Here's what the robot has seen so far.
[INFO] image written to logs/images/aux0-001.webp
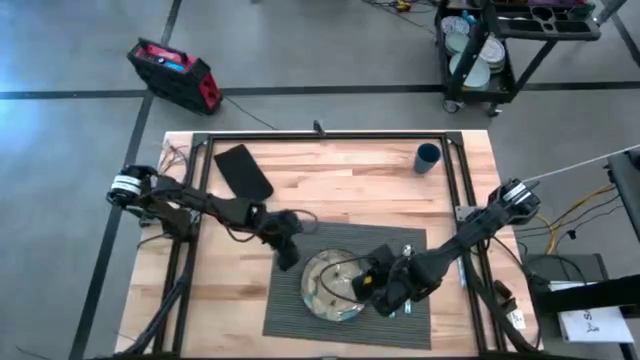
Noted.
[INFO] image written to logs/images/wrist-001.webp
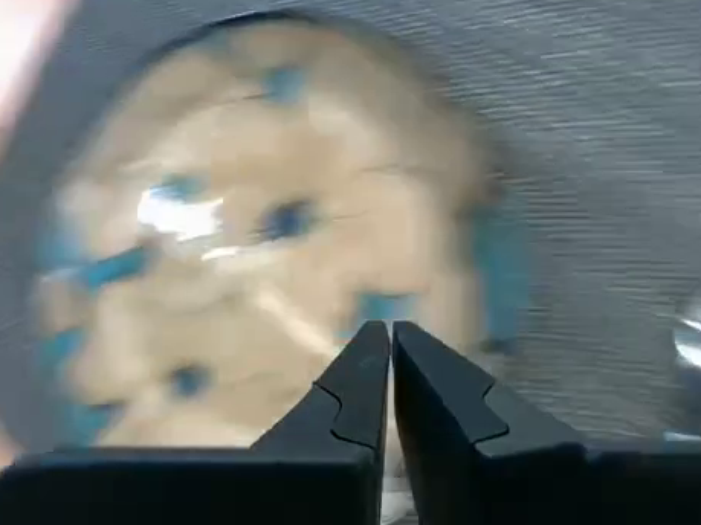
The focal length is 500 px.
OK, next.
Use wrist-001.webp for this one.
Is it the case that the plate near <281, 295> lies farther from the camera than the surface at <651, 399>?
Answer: Yes
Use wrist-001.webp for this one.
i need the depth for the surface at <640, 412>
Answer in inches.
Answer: 6.5 inches
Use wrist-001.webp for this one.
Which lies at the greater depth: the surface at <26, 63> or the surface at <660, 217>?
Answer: The surface at <26, 63>
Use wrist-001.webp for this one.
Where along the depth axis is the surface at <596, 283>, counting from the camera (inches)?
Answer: 6.8 inches
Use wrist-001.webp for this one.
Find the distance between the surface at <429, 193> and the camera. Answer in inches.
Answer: 7.3 inches
